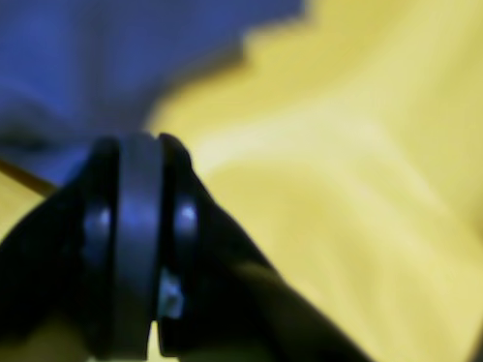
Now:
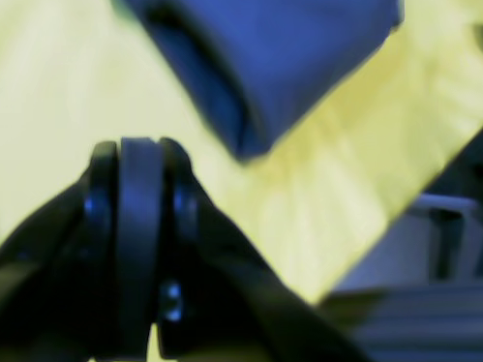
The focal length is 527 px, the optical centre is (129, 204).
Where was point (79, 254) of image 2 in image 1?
on the gripper
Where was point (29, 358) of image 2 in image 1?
on the gripper
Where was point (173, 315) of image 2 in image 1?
on the gripper
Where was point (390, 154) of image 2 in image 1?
out of view
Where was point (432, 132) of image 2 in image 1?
out of view
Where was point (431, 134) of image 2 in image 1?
out of view
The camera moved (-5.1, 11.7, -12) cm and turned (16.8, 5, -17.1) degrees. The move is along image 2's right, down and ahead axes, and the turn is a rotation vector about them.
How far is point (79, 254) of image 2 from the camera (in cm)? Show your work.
Same point in image 1: it moves with the camera, so can't triangulate
Depth ≈ 9.4 cm
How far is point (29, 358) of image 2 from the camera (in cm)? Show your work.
Same point in image 1: it moves with the camera, so can't triangulate
Depth ≈ 8.1 cm
